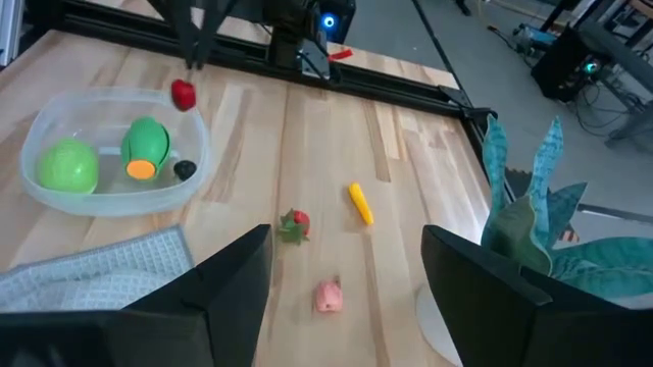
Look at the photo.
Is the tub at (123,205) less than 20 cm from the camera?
no

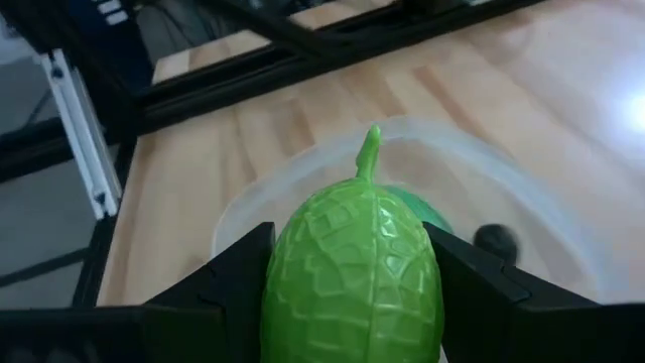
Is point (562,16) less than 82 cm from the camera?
yes

